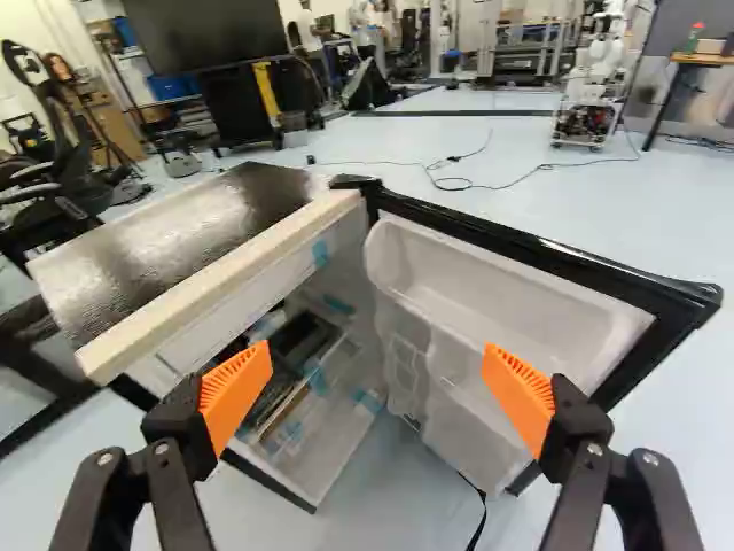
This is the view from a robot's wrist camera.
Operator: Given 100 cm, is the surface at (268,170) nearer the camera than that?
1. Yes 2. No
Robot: 1. Yes
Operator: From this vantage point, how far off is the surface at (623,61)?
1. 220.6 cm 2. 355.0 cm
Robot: 1. 220.6 cm
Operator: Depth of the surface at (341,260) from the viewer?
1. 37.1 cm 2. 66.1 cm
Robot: 2. 66.1 cm
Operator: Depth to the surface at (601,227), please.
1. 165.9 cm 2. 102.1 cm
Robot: 1. 165.9 cm
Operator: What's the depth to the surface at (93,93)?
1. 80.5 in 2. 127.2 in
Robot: 2. 127.2 in
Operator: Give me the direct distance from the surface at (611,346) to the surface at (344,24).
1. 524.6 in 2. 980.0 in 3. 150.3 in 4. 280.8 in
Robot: 4. 280.8 in
